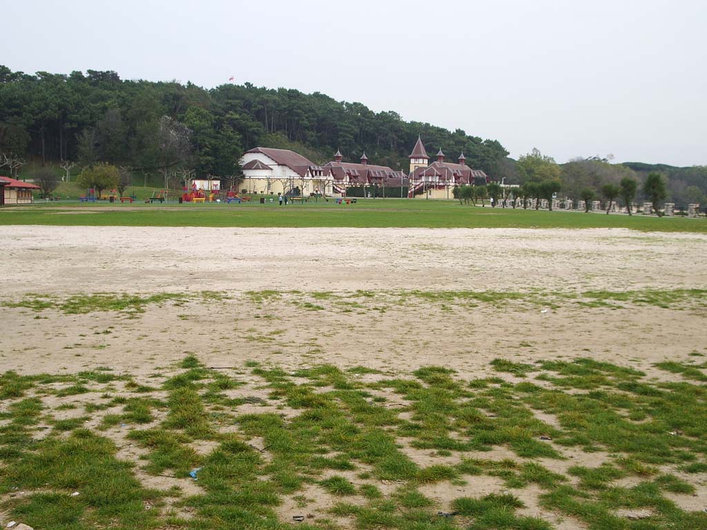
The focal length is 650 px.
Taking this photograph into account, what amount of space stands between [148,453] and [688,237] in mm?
33303

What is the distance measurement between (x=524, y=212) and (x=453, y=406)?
207 ft

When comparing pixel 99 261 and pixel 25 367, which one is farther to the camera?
pixel 99 261

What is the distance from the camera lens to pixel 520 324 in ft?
34.8

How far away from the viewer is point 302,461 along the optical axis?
5047mm

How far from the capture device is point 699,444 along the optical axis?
5.48 metres

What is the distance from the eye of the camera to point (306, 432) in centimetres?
568

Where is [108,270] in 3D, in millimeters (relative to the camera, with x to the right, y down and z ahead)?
(-6424, 136, 16969)

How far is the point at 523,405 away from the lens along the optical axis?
21.4ft

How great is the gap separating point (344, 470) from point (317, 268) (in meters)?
12.9

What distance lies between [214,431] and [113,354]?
10.9ft

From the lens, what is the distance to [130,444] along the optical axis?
212 inches

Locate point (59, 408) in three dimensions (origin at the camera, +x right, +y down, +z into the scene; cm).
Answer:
(-282, 138, 621)

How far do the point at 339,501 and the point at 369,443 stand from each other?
102cm

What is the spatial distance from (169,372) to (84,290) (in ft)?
23.2

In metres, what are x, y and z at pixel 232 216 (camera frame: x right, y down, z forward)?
(-8.76, -3.52, 46.75)

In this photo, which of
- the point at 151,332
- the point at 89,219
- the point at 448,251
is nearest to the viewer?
the point at 151,332

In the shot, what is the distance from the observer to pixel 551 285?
1507 cm

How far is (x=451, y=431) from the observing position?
577 cm

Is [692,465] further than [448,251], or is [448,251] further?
[448,251]

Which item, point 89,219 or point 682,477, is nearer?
point 682,477

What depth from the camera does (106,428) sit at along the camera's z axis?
5742mm

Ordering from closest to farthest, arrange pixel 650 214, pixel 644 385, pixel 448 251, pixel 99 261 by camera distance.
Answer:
pixel 644 385 < pixel 99 261 < pixel 448 251 < pixel 650 214
